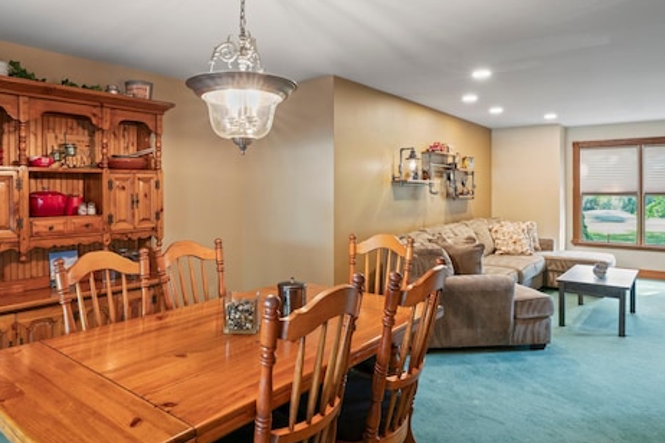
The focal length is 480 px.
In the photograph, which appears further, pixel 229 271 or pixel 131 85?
pixel 229 271

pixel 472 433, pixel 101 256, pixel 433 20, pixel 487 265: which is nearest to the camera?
pixel 101 256

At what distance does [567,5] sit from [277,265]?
3140 millimetres

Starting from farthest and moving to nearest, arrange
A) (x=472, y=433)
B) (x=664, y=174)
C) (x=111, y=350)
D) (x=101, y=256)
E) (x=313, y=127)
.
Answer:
(x=664, y=174), (x=313, y=127), (x=472, y=433), (x=101, y=256), (x=111, y=350)

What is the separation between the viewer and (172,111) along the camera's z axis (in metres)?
4.32

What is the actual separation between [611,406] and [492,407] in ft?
2.45

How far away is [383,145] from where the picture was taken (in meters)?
5.34

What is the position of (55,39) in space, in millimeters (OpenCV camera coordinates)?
(-1917, -1256, 3269)

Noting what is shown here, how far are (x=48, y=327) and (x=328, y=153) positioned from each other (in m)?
2.74

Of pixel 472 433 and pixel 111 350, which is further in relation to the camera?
pixel 472 433

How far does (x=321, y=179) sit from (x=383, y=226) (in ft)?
3.78

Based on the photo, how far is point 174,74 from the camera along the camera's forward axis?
426cm

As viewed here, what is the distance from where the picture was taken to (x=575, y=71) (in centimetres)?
468

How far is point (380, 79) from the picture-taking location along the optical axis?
15.6 ft

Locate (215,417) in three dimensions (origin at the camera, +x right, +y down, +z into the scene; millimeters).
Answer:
(-311, 521, 1228)

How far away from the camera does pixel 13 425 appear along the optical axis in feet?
3.80

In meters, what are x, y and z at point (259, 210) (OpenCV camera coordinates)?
(-0.75, -0.11, 4.94)

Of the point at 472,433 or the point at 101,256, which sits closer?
the point at 101,256

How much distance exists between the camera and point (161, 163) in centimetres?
411

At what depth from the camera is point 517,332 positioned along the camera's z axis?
4210 mm

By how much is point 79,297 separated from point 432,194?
16.8 feet

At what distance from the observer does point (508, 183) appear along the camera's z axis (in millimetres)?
8295

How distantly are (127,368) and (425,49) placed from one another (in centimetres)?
325
